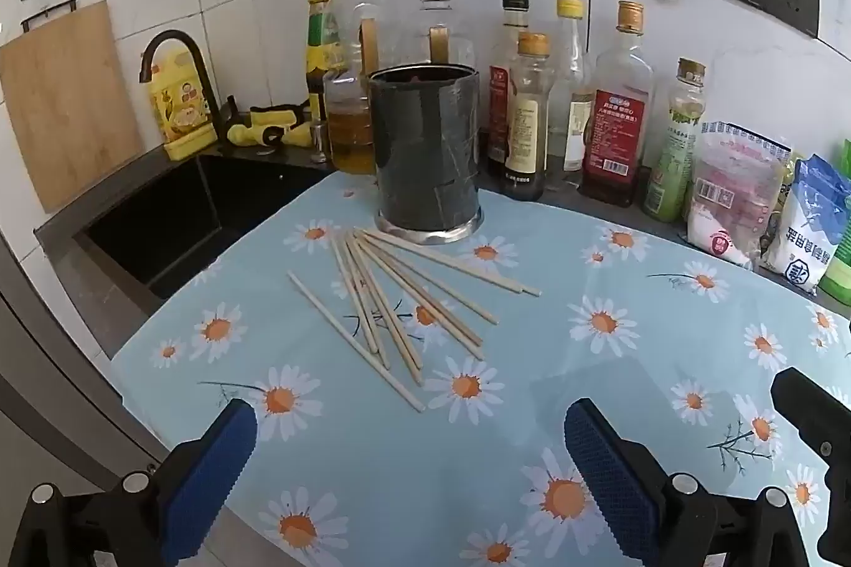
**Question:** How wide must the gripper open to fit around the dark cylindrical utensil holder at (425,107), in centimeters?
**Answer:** 9.7 centimeters

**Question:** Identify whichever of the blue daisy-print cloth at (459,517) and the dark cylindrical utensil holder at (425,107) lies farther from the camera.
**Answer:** the dark cylindrical utensil holder

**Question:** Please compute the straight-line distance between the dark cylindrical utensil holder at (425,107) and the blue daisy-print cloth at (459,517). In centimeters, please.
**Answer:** 30.4 centimeters

